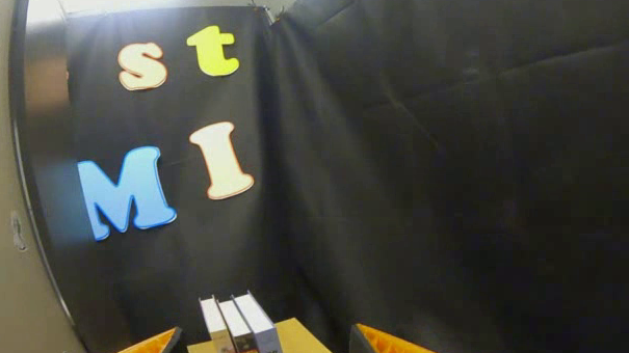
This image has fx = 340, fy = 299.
**Question:** How far off is point (204, 23) from whoever took this picture?
**Answer:** ~122.7 cm

**Question:** Could you estimate how much farther point (320, 83) is from the camera than point (213, 333)?
**Answer:** ~62.7 cm

**Question:** point (225, 35) further from lens than point (127, 234)
(Y/N)
**Answer:** Y

**Question:** Point (242, 130) or point (33, 135), which one's closer?
**Answer:** point (33, 135)

